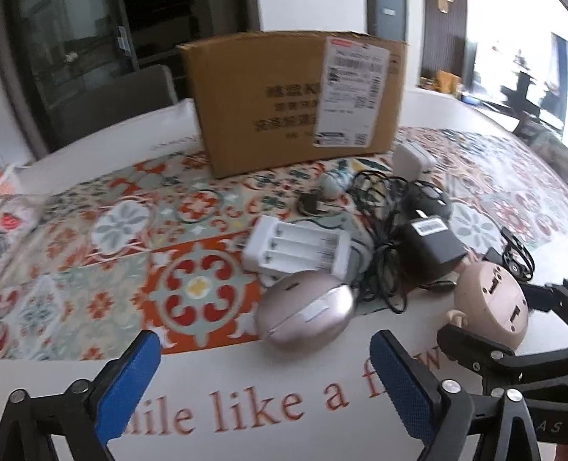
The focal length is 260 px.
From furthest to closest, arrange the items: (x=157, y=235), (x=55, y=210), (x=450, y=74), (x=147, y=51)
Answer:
1. (x=147, y=51)
2. (x=450, y=74)
3. (x=55, y=210)
4. (x=157, y=235)

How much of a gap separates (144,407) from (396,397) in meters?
0.147

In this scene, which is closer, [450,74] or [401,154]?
[401,154]

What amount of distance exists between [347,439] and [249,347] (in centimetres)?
8.5

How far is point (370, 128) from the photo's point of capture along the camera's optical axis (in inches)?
11.04

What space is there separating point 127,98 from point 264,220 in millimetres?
632

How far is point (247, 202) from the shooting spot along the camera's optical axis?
25.3 cm

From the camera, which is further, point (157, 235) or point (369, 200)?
point (369, 200)

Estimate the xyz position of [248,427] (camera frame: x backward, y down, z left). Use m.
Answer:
(-0.116, 0.111, 0.019)

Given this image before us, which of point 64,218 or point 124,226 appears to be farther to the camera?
point 64,218

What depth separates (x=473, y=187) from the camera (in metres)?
0.277

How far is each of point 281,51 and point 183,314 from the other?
0.747 feet

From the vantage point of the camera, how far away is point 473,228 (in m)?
0.224

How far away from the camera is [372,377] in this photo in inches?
5.31

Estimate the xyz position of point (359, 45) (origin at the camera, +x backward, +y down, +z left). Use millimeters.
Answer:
(-197, -179, -75)

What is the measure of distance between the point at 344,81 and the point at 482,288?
0.711 feet

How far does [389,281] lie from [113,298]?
218 millimetres

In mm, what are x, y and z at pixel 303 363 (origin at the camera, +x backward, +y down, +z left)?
(-144, 80, -13)

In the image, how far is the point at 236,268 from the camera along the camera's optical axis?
197 mm

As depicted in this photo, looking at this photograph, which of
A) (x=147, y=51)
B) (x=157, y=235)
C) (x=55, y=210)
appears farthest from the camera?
(x=147, y=51)

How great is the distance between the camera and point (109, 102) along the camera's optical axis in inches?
21.13

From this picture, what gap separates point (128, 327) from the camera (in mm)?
159

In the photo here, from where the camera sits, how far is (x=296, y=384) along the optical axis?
13.4 centimetres
